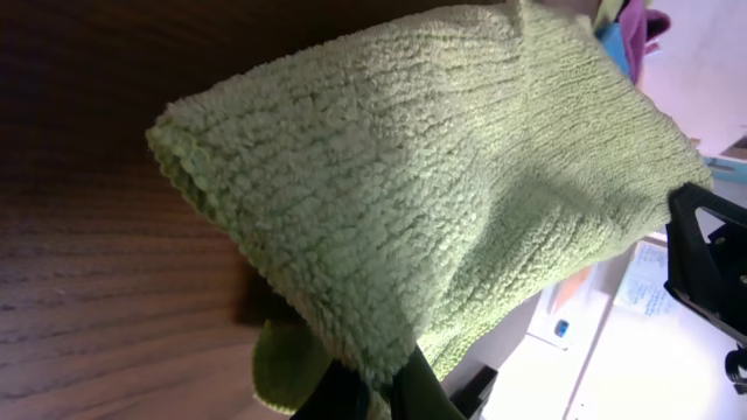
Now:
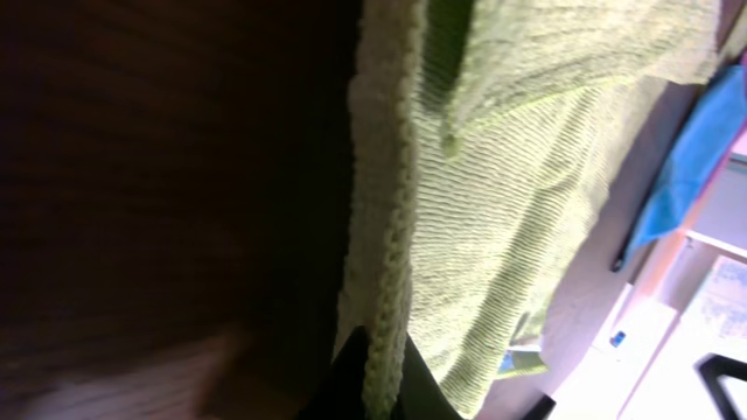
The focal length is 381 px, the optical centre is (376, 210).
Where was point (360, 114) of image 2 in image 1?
moved
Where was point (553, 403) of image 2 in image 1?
[495, 372]
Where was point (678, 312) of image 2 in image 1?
[610, 296]
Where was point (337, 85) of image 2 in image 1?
moved
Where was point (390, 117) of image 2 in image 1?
moved
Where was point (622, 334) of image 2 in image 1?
[565, 323]
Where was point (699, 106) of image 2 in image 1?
hidden
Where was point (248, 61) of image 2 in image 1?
out of view
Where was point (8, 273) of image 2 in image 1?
out of view
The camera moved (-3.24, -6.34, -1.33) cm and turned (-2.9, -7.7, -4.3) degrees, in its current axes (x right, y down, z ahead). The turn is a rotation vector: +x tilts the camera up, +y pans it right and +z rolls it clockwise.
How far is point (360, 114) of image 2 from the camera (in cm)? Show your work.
Same point in image 1: it moved, so can't triangulate
Estimated depth ≈ 8.0 cm
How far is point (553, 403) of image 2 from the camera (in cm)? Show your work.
Same point in image 1: (495, 372)
Lens distortion: small
Corrected for the turn = (495, 372) rotated by (2.9, 7.7, 4.3) degrees = (538, 368)
Parallax in y = 368 − 403 = -35 px
Pixels from centre = 368 − 210 = 158 px
Depth = (focal length × move down − pixels from centre × move ahead) ÷ parallax = (381 × (-6.34) − 158 × (-1.33)) ÷ (-35) = (-2415.54 − (-210.14)) ÷ (-35) = -2205.4 ÷ (-35) = 63.0 cm
